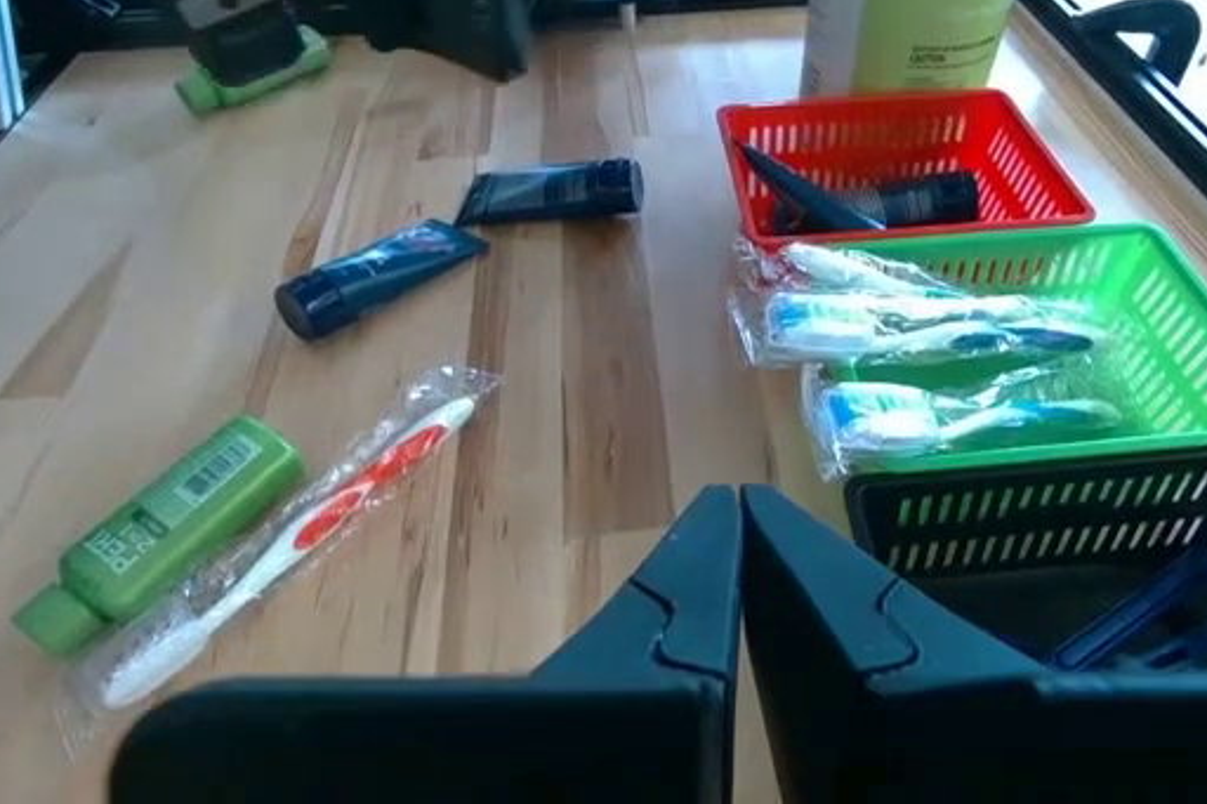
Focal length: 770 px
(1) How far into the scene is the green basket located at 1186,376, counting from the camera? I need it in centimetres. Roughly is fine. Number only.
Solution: 30
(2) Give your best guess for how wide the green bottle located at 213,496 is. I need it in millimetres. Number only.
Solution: 34
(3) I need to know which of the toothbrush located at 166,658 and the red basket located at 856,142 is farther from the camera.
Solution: red basket
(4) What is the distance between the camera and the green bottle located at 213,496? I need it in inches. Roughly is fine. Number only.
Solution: 11
